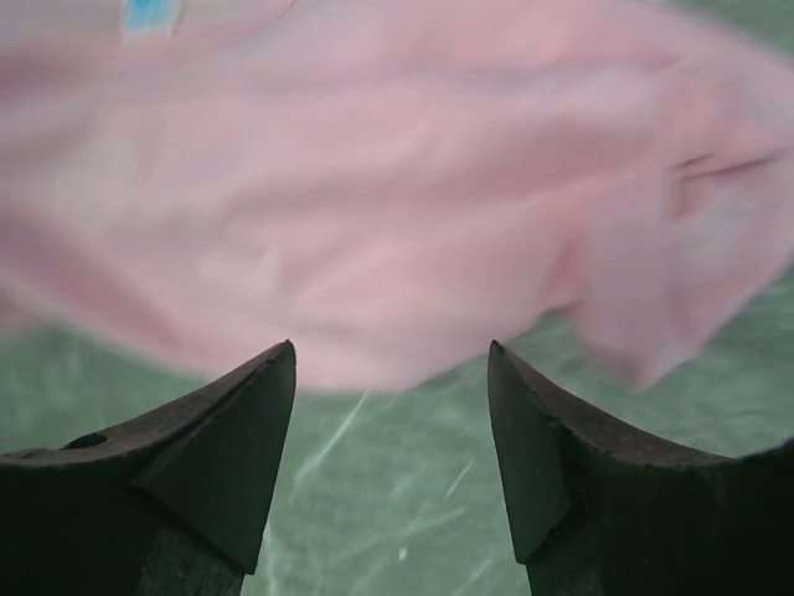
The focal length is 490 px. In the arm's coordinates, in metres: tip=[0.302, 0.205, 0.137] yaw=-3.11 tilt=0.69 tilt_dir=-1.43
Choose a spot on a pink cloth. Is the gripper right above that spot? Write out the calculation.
Pink cloth: pixel (372, 186)
Where the gripper would land: (417, 295)
Offset right in the picture ≈ -0.018 m
Offset up in the picture ≈ 0.053 m
Picture right, in the arm's axes = (cos(yaw), sin(yaw)) = (cos(-3.11), sin(-3.11)) = (-1.000, -0.032)
Picture up, in the arm's axes = (-sin(yaw), cos(yaw)) = (0.032, -1.000)
Move = offset right · picture right + offset up · picture up = -0.018 · (-1.000, -0.032) + 0.053 · (0.032, -1.000) = (0.020, -0.052) m
Goal = tip + move = (0.302, 0.205) + (0.020, -0.052) = (0.322, 0.153) m
Distance to move = √(0.020² + (-0.052)²) = 0.056 m
Lined up (within 0.02 m)? 0.056 ≥ 0.02, so no
